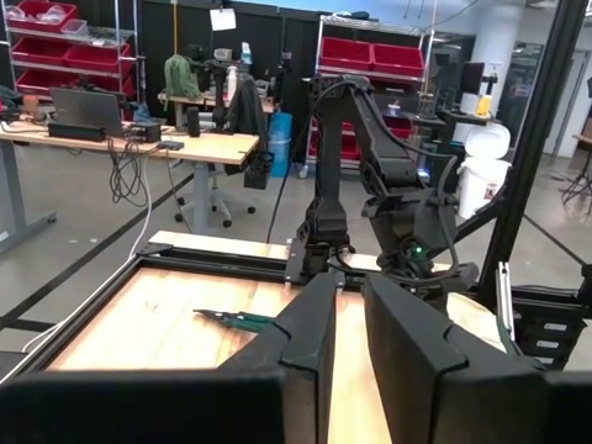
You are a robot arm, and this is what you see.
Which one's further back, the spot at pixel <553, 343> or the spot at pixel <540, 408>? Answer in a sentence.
In this photo, of the spot at pixel <553, 343> and the spot at pixel <540, 408>, the more distant one is the spot at pixel <553, 343>.
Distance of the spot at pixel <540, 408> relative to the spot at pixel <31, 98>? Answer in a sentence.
Going straight from the spot at pixel <31, 98> to the spot at pixel <540, 408> covers 10.8 feet.
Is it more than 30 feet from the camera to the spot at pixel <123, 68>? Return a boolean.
false
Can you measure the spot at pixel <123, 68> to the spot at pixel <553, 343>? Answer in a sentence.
A string stretched from the spot at pixel <123, 68> to the spot at pixel <553, 343> would measure 16.9 feet.
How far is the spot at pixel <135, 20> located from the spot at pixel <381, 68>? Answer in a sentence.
In the real scene, the spot at pixel <135, 20> and the spot at pixel <381, 68> are separated by 9.6 feet, point to point.
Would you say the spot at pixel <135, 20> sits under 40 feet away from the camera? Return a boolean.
true
